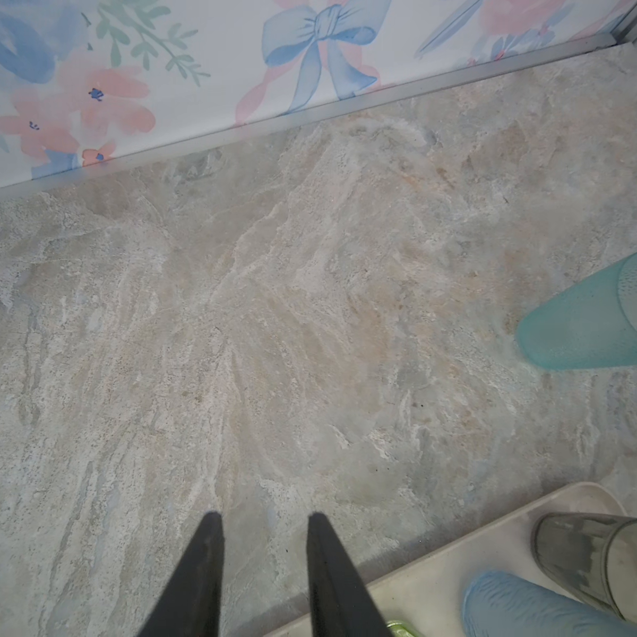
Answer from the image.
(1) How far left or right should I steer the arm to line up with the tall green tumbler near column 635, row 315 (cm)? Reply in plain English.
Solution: The sideways correction needed to align the end effector with the tall green tumbler near column 635, row 315 is 27.4cm to the right.
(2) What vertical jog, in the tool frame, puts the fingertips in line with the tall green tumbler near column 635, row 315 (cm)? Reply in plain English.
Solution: The up/down offset of the tall green tumbler near column 635, row 315 from the tool axis, in the gripper's own frame, is 2.6cm down.
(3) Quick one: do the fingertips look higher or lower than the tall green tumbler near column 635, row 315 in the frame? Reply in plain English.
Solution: In the frame, the fingertips appear lower than the tall green tumbler near column 635, row 315.
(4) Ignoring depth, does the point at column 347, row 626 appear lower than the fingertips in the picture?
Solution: Yes.
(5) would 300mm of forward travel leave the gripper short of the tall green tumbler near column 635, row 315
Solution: no
